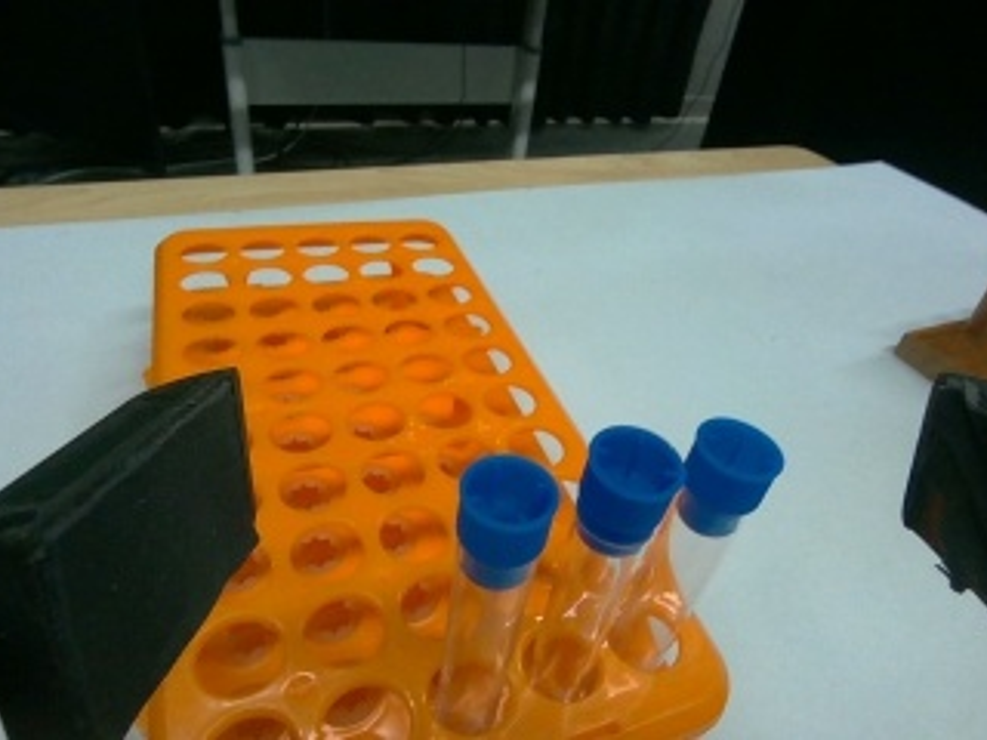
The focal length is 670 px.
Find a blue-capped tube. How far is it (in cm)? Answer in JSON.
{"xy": [735, 457], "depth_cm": 12.4}
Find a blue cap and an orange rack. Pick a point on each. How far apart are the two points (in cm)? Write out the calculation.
Blue cap: at (507, 485), depth ~ 11.1 cm
Orange rack: at (393, 386), depth ~ 22.4 cm
Offset across the image ~ 4.2 cm
Depth offset = 22.4 - 11.1 = 11.3 cm
Straight-line distance = sqrt(offset across the image**2 + depth offset**2) = sqrt(4.2**2 + 11.3**2) = 12.1 cm
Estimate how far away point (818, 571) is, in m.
0.249
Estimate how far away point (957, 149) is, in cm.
108.4
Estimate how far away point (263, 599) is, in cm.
15.7
